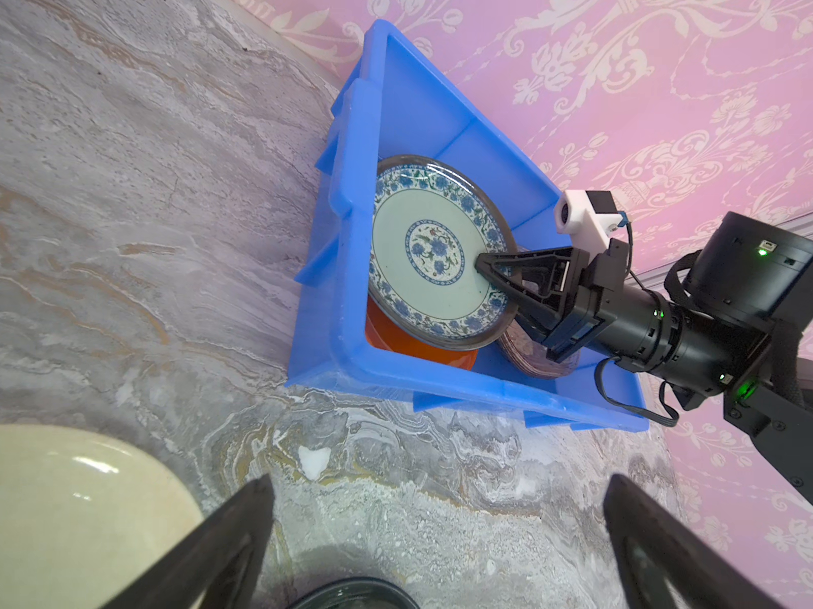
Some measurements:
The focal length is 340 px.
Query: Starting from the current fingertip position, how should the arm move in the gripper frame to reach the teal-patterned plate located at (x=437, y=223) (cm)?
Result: left by 0.1 centimetres, then up by 1.3 centimetres, then forward by 21.7 centimetres
